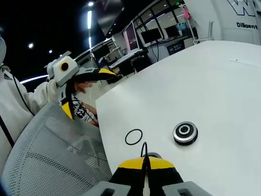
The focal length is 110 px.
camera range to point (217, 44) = 536 mm
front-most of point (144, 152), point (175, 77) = point (144, 152)
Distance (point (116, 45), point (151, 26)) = 2057 mm
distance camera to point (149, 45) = 2516 mm
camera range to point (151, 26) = 3787 mm
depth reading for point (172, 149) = 152 mm
